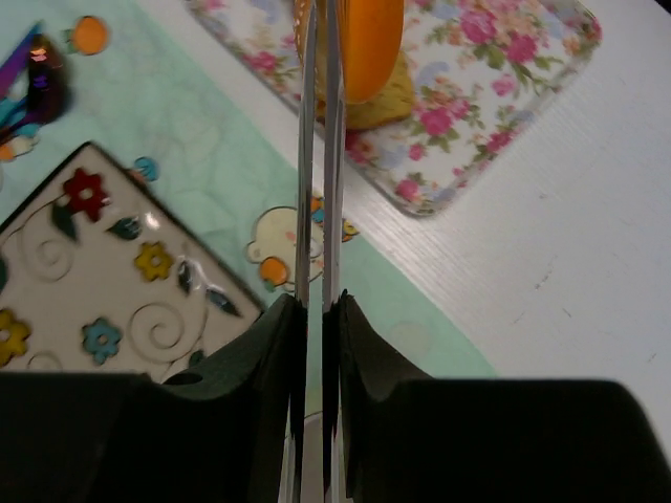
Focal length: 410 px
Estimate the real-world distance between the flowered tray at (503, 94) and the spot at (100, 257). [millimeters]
361
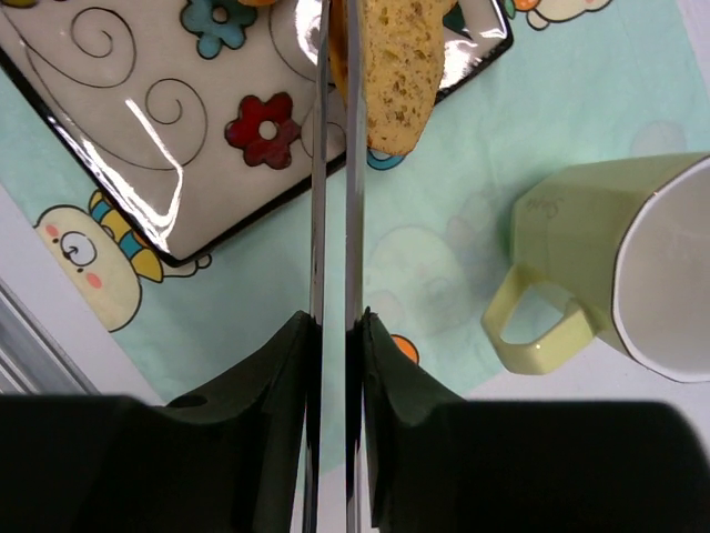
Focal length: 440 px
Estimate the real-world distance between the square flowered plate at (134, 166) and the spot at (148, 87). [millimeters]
39
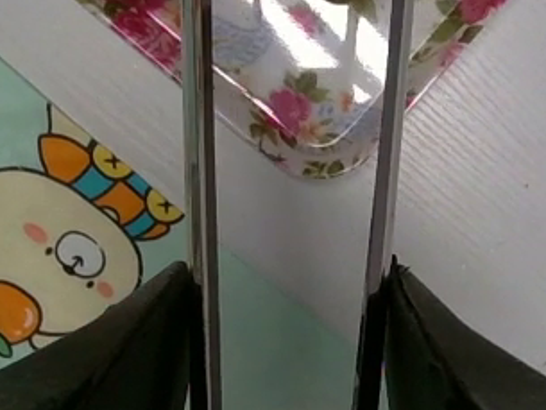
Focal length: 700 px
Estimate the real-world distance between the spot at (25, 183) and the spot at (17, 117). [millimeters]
24
